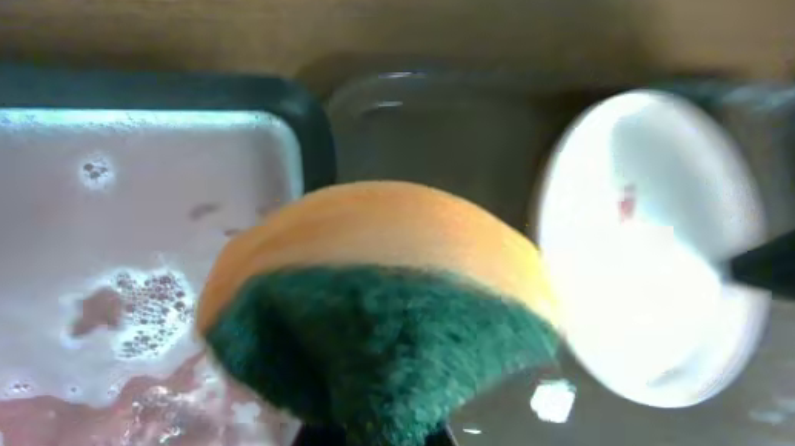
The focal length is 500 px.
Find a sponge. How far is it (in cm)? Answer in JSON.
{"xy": [375, 309], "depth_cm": 7.1}
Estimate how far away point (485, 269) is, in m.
0.08
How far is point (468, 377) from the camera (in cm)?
7.3
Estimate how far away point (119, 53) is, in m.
0.21
